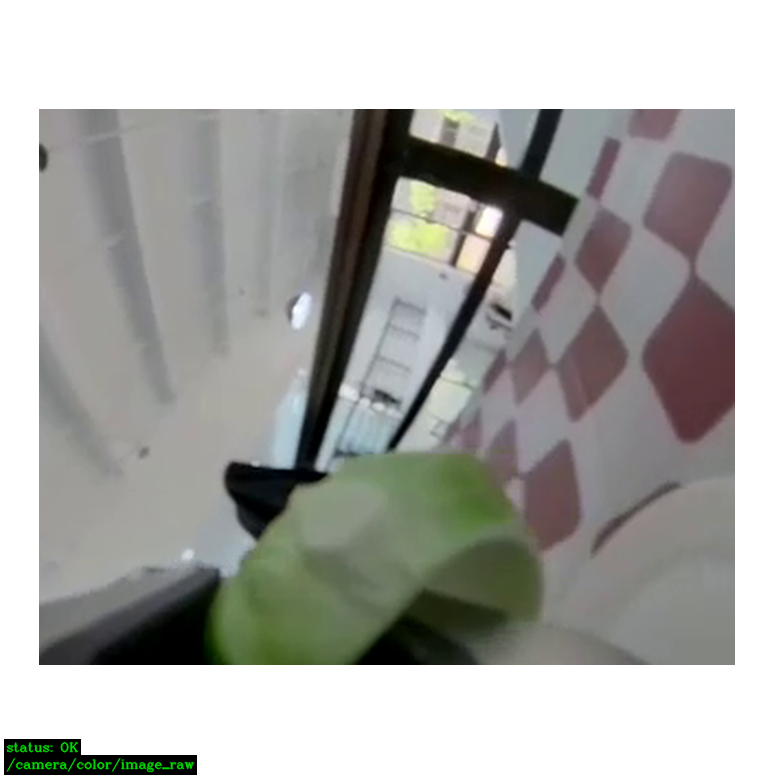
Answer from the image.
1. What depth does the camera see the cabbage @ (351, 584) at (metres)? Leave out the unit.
0.07
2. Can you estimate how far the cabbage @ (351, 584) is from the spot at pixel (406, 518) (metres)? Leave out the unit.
0.02
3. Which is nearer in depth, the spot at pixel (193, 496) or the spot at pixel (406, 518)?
spot at pixel (406, 518)
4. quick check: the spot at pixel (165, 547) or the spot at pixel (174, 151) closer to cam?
spot at pixel (174, 151)
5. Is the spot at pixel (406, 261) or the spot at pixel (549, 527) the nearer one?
spot at pixel (549, 527)
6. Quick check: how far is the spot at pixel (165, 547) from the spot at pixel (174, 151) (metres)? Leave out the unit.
4.91
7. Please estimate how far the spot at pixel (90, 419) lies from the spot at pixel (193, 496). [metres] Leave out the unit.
1.77
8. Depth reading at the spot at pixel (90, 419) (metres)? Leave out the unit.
2.53
